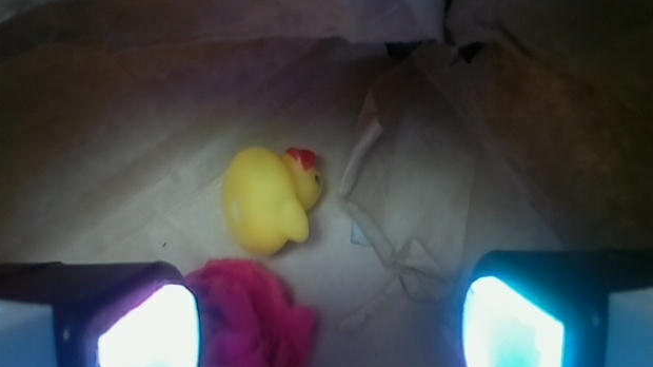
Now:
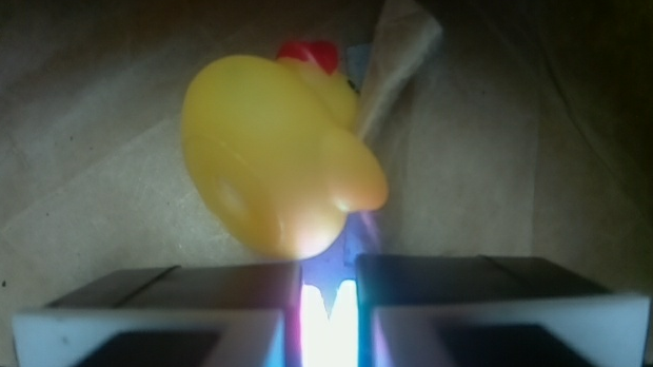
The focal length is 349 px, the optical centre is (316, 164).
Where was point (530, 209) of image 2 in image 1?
[464, 216]
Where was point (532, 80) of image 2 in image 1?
[474, 135]
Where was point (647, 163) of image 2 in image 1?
[552, 190]
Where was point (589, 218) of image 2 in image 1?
[505, 224]
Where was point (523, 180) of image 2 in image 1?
[461, 199]
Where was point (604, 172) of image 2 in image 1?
[520, 195]
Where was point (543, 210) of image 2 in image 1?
[473, 217]
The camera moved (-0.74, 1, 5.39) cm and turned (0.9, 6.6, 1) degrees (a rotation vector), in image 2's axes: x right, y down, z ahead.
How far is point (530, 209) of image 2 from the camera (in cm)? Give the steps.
Match in image 1: (464, 216)
Lens distortion: too large to triangulate
Estimated depth ≈ 7.2 cm
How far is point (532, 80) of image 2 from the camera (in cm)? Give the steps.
Match in image 1: (474, 135)
Lens distortion: too large to triangulate
Estimated depth ≈ 7.8 cm
